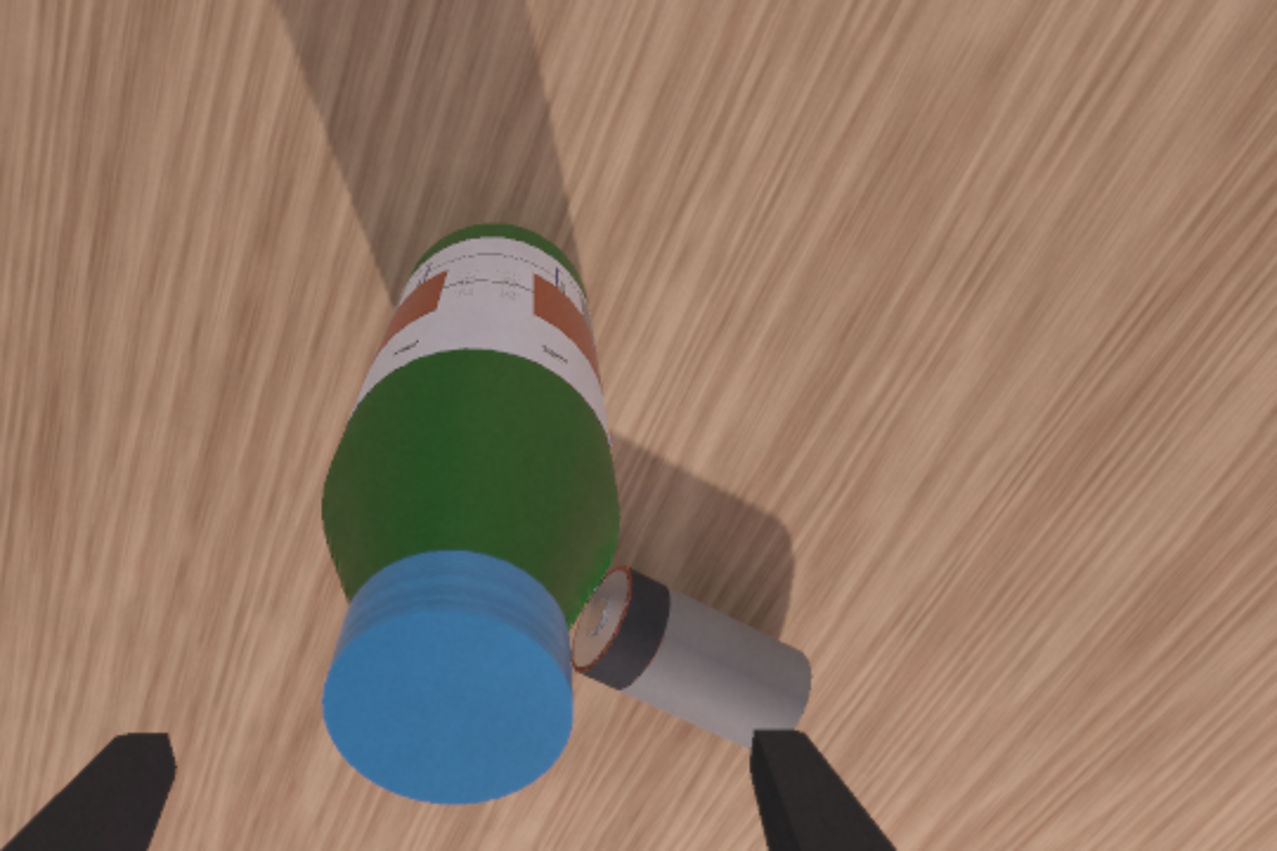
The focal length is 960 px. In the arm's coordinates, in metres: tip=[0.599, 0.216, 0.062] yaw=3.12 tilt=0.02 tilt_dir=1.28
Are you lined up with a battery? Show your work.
Battery: pixel (689, 658)
Where the gripper would land: (464, 708)
Offset right in the image ≈ 0.051 m
Offset up in the image ≈ -0.075 m (as if seen from straight overhead; perspective puts the point's pixel above the landing spot)
Image right, in the arm's axes = (cos(yaw), sin(yaw)) = (cos(3.12), sin(3.12)) = (-1.000, 0.022)
Image up, in the arm's axes = (-sin(yaw), cos(yaw)) = (-0.022, -1.000)
Move = offset right * image right + offset up * image up = 0.051 * (-1.000, 0.022) + (-0.075) * (-0.022, -1.000) = (-0.049, 0.076) m
New position = tip + move = (0.599, 0.216) + (-0.049, 0.076) = (0.550, 0.292) m
Distance to move = sqrt((-0.049)^2 + 0.076^2) = 0.090 m
Lined up (within 0.02 m)? 0.090 >= 0.02, so no
